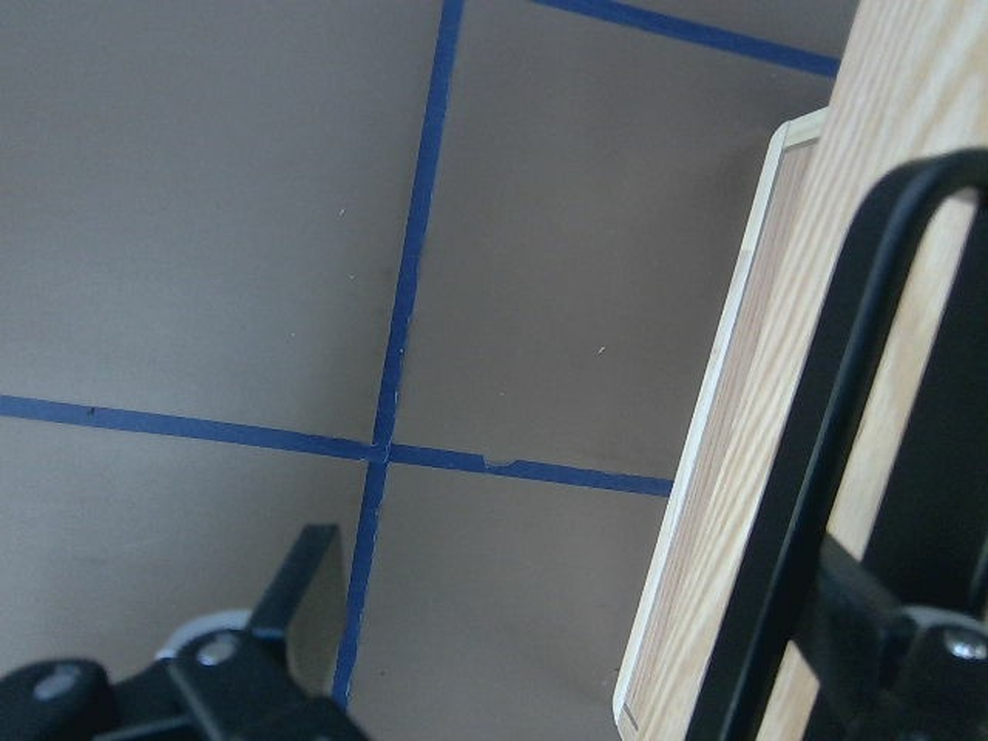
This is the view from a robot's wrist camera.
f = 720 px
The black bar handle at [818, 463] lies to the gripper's right.
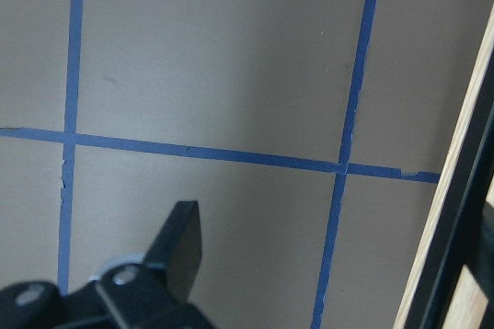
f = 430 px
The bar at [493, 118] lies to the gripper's right.
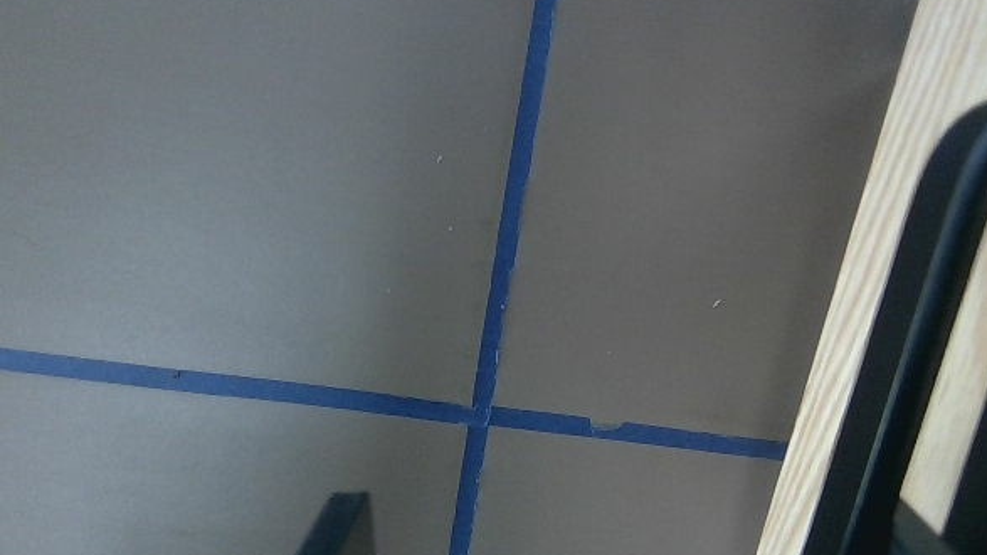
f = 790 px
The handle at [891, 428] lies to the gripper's right.
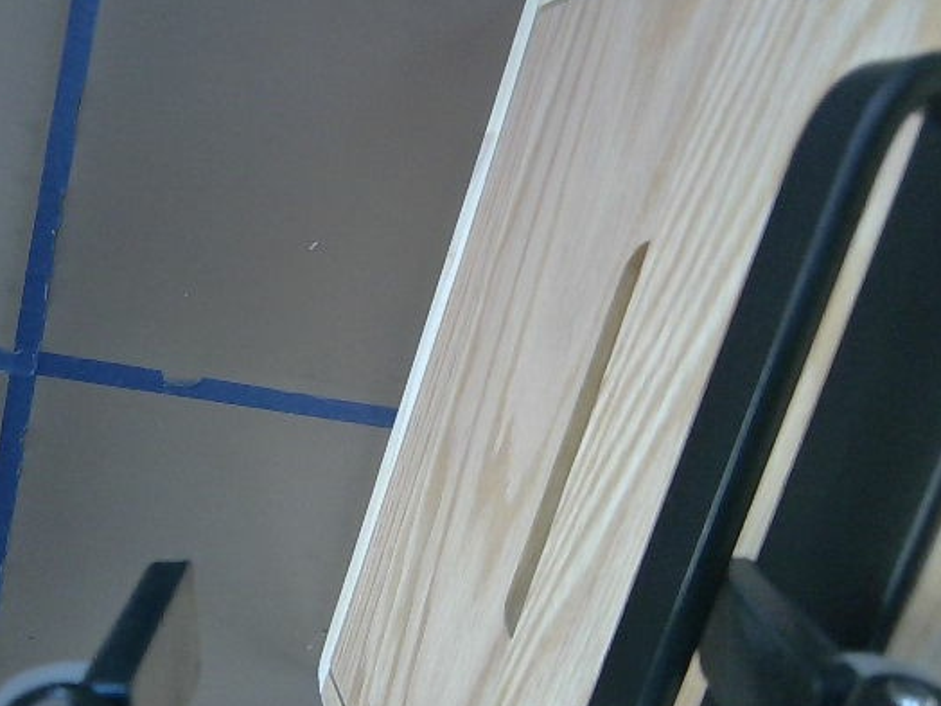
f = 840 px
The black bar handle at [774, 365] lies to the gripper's right.
